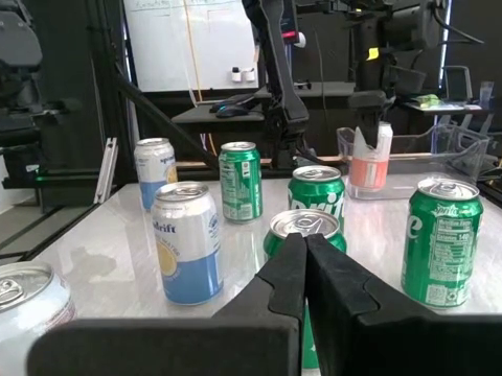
1. With the blue-and-white can at (x=186, y=225) as the goal, is the required motion of the green soda can at (x=304, y=220) to the left or to the right in the image?
left
2. Would you say the blue-and-white can at (x=186, y=225) is narrower than 13 centimeters? Yes or no?
yes
